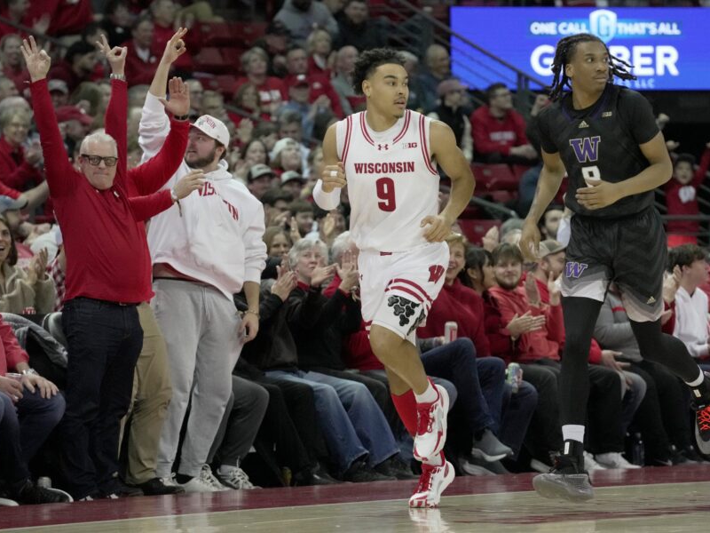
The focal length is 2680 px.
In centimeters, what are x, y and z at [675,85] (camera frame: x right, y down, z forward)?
(420, -237, 3510)

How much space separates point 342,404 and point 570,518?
613 cm

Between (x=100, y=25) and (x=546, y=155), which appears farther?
(x=100, y=25)

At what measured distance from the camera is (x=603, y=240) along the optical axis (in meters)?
12.2

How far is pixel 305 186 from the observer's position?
2322 cm

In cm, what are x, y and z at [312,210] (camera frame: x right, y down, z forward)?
(-33, -44, 2112)

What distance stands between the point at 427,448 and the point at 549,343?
25.2 ft

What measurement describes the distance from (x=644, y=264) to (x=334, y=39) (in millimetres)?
19985

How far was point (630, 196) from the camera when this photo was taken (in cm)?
1216

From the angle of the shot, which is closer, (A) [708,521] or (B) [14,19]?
(A) [708,521]

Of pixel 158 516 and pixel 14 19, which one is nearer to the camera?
pixel 158 516

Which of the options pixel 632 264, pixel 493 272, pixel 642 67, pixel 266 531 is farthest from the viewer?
pixel 642 67

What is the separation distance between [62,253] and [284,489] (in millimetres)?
2003

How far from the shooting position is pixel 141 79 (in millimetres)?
27437

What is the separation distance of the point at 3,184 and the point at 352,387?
5.02m

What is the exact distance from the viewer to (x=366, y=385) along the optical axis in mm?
17109

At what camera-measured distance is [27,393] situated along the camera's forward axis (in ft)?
45.0

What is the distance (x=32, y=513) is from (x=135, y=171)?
3.90 m

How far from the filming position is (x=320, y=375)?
55.9ft

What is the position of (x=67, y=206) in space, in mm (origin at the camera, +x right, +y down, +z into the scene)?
(-1527, -318, 14195)

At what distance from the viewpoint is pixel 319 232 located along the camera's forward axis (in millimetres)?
20828

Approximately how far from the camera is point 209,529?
399 inches

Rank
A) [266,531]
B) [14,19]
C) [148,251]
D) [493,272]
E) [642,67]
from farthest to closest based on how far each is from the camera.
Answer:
1. [642,67]
2. [14,19]
3. [493,272]
4. [148,251]
5. [266,531]
